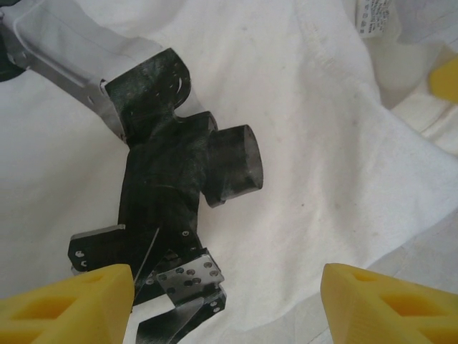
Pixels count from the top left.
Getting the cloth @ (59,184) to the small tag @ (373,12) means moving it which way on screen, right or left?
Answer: right
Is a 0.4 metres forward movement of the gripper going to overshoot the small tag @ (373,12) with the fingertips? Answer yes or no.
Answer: Yes.
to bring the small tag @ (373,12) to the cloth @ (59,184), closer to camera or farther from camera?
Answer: closer
